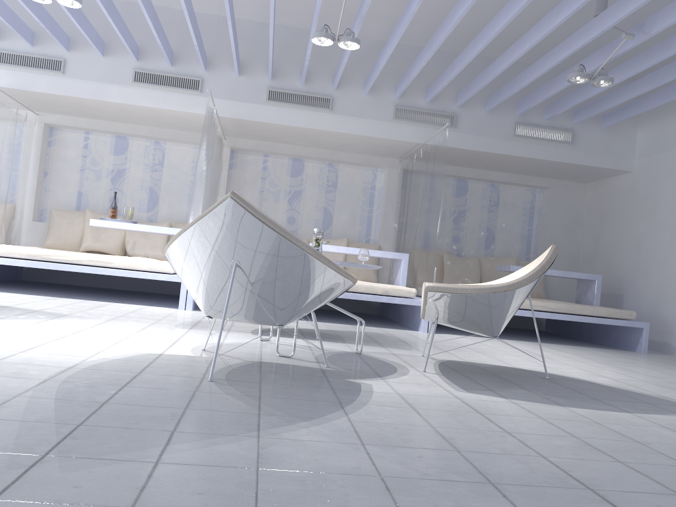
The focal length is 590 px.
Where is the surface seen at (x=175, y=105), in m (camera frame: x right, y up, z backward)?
(-1.72, 1.57, -6.19)

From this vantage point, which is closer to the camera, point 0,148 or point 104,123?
point 0,148

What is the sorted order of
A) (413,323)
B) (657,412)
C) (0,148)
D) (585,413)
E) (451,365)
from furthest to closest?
(0,148) → (413,323) → (451,365) → (657,412) → (585,413)

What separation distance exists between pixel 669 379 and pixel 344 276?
261 centimetres

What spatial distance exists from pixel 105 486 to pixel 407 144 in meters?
5.89

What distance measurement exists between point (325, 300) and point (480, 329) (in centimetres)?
97

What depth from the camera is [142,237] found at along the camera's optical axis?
690 cm

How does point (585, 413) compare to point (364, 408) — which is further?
point (585, 413)

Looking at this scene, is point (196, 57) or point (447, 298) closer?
point (447, 298)

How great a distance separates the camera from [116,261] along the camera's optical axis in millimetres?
5125

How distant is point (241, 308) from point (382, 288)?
296cm

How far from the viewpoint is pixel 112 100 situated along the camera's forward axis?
20.0ft

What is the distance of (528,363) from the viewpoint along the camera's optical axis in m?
3.92

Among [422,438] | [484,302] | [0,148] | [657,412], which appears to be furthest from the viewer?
[0,148]

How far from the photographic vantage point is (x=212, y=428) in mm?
1650

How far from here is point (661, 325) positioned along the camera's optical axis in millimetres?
6075

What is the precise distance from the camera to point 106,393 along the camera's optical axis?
1.92 meters

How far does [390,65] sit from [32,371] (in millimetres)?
5312

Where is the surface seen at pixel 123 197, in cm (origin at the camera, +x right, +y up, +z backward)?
(-266, 69, -726)

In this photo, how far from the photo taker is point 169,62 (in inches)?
238

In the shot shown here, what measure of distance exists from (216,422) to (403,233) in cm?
533

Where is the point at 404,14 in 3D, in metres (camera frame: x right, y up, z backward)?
(0.53, 1.89, -4.63)

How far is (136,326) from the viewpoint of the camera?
372 centimetres
